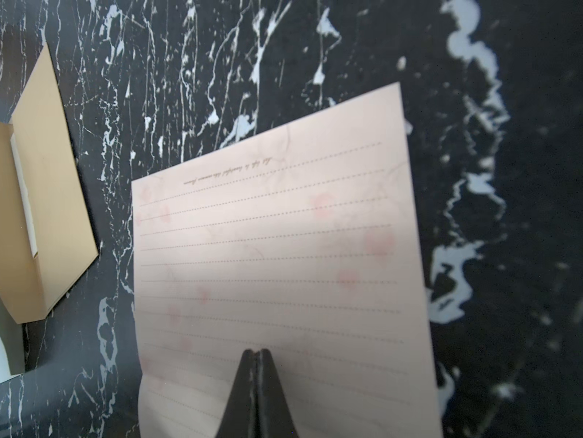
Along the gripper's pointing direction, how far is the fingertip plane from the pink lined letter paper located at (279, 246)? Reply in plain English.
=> The gripper's remaining advance to be level with the pink lined letter paper located at (279, 246) is 1.6 centimetres.
